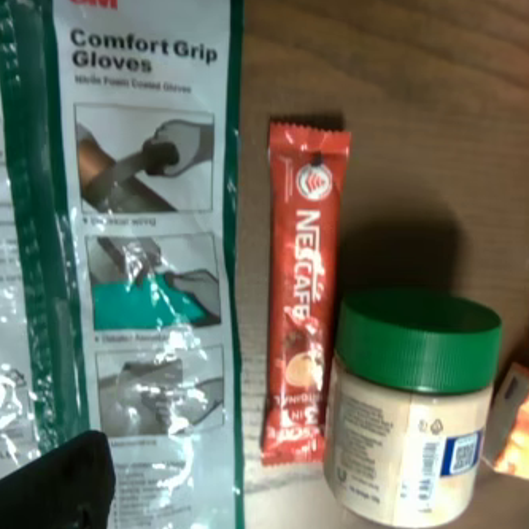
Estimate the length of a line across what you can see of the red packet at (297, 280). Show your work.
Real size ≈ 15.4 cm
Opposite edges: (283, 463), (310, 128)
Apparent size = √((310 - 283)² + (463 - 128)²) = 336 px
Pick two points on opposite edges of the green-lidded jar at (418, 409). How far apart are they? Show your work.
Real size ≈ 6.1 cm
Opposite edges: (329, 397), (484, 418)
Apparent size = √((484 - 329)² + (418 - 397)²) = 156 px
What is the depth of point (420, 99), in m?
0.224
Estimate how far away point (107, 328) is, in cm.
20.4
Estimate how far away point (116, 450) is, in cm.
21.6
